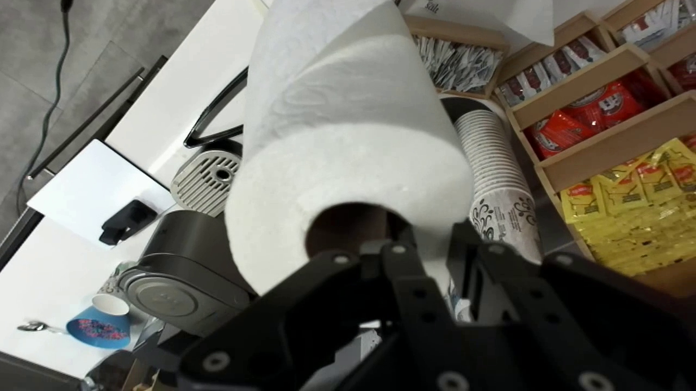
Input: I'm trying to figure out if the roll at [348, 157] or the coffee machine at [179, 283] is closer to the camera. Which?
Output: The roll
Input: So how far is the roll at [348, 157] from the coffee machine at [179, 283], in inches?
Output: Approximately 19.1 in
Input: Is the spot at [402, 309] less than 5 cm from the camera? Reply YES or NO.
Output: NO
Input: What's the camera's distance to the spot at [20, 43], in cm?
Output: Approximately 150.3 cm
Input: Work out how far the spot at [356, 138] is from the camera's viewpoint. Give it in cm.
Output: Approximately 13.4 cm
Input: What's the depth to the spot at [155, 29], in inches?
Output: Approximately 57.7 in
